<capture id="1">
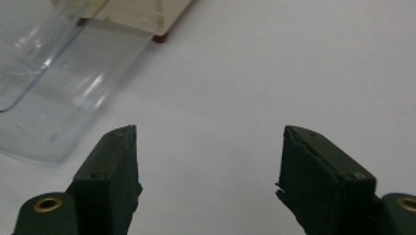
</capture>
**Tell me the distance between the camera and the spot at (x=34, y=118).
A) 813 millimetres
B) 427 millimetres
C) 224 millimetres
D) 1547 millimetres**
C

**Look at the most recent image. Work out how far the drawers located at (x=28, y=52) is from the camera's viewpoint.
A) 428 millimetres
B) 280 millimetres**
B

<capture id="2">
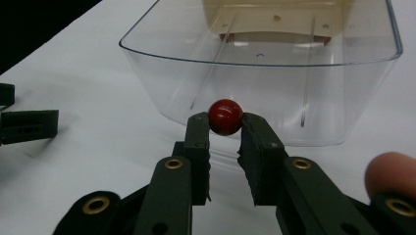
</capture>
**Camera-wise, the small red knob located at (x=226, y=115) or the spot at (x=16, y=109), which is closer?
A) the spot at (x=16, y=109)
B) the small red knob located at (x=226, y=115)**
B

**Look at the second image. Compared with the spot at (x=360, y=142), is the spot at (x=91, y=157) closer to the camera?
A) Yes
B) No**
B

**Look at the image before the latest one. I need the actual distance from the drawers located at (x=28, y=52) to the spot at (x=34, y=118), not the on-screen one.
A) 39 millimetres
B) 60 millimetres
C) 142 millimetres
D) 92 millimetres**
D

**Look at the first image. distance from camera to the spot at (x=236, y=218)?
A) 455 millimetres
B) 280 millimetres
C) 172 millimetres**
C

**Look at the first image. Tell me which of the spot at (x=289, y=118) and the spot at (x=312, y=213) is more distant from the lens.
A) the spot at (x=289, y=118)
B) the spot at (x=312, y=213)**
A

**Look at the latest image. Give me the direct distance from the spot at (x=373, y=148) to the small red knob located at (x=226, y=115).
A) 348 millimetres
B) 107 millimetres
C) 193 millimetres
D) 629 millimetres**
B

